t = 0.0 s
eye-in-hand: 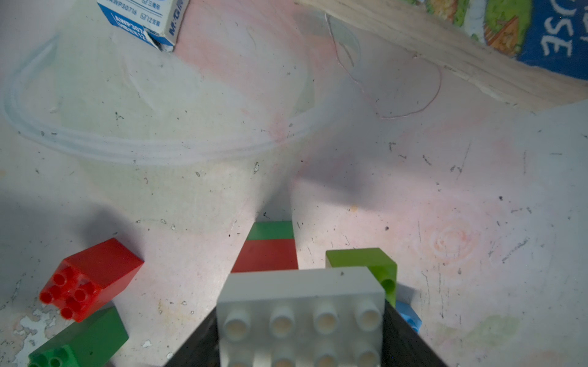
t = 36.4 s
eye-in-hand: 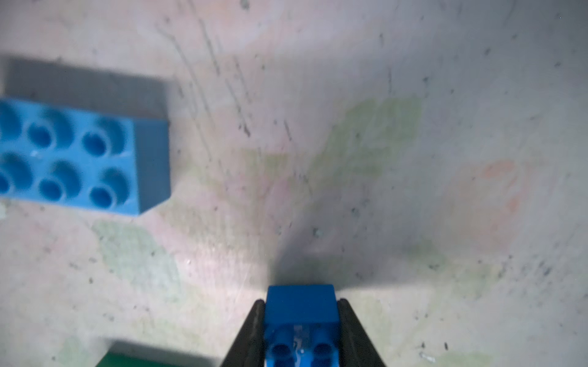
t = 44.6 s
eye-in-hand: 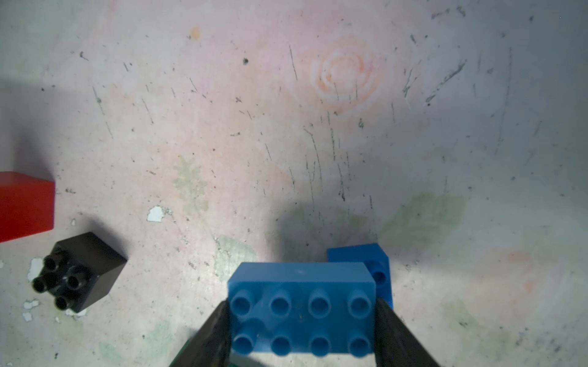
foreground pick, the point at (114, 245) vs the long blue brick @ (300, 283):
long blue brick @ (300, 283)
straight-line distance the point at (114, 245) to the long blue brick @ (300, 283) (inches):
5.6
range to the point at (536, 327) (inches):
4.9
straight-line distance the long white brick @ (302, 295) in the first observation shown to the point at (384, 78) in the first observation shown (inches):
6.4
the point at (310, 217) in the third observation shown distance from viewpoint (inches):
5.1
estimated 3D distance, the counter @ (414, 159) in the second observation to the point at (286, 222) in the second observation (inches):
2.4
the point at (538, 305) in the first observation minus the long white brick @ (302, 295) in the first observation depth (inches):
4.5
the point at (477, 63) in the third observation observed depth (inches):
4.4
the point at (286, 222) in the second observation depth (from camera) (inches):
3.8
